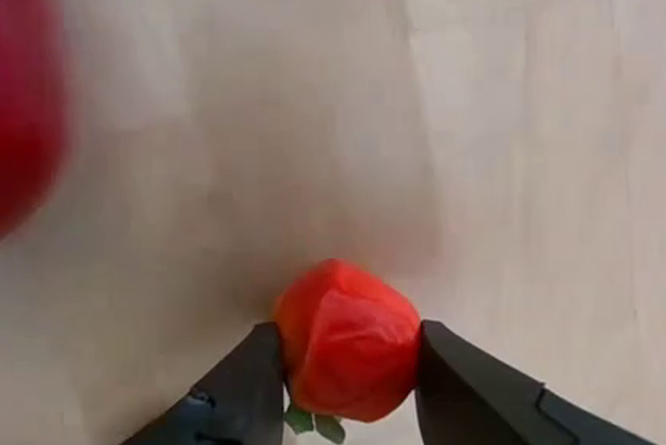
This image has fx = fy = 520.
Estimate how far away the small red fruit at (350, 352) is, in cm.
10.5
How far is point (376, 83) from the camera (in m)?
0.120
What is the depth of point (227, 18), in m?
0.114
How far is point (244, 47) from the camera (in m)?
0.116
